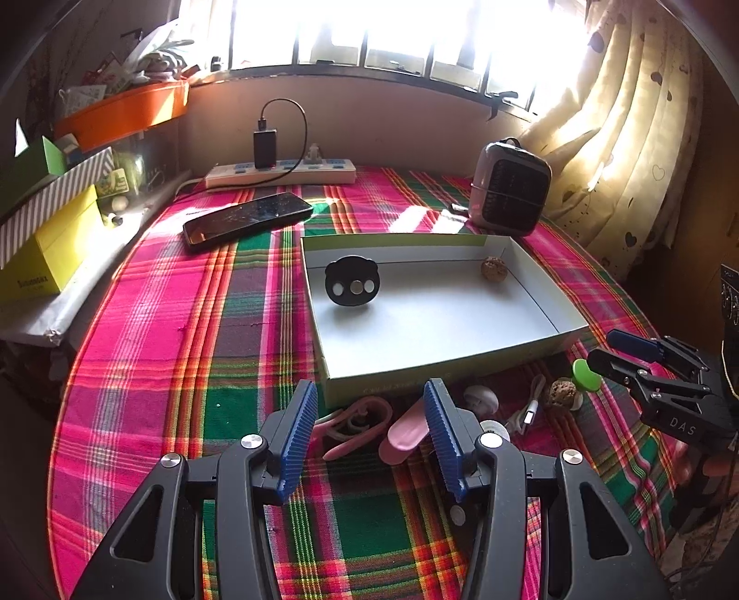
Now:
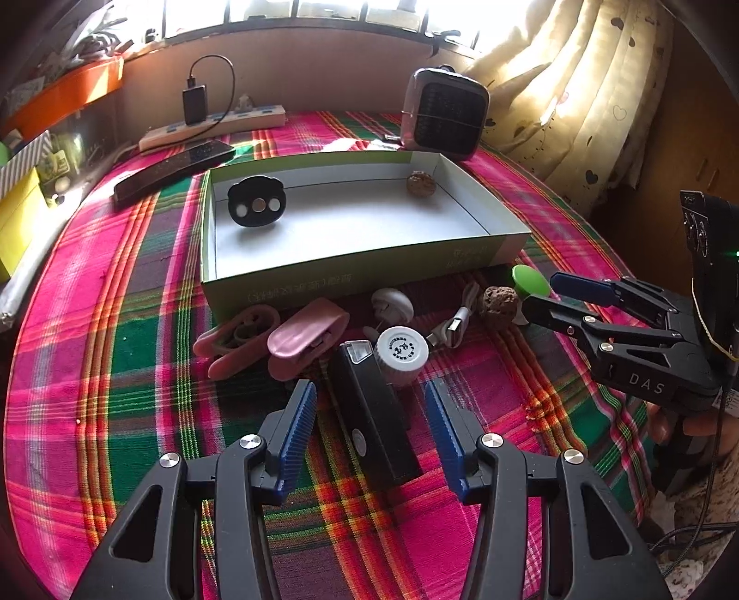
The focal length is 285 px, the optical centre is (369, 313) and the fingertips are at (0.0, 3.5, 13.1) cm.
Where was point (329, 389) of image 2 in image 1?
[428, 469]
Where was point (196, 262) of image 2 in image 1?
[292, 336]
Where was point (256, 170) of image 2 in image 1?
[347, 244]
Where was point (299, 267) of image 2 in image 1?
[411, 369]
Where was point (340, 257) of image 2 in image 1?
[444, 362]
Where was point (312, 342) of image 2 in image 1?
[422, 434]
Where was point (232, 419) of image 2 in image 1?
[343, 494]
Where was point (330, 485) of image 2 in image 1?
[425, 546]
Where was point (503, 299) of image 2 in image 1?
[566, 394]
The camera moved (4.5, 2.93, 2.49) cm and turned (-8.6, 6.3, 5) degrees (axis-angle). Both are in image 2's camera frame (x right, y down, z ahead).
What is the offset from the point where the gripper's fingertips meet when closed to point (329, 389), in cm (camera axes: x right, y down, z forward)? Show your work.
In image 1: (428, 469)
Lens distortion: too large to triangulate
Depth by eye: about 14.1 cm
Right of the camera = (x - centre x) * depth / focal length = (329 - 369) * 14.1 / 285 = -2.0 cm
Down from the camera = (y - centre y) * depth / focal length = (389 - 313) * 14.1 / 285 = 3.8 cm
From the fingertips = (right, down, depth) - fingertips = (-2.0, 3.8, 14.1) - (0.0, 3.5, 13.1) = (-2.0, 0.3, 1.0) cm
Would closing now pinch that exact spot? maybe
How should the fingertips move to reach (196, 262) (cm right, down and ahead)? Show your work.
In image 1: (292, 336)
Lens distortion: too large to triangulate
Depth by eye: about 17.7 cm
Right of the camera: about -12.5 cm
Down from the camera: about -3.7 cm
From the fingertips = (right, down, depth) - fingertips = (-12.5, -3.7, 17.7) - (0.0, 3.5, 13.1) = (-12.5, -7.2, 4.6) cm
Would closing now pinch that exact spot? no
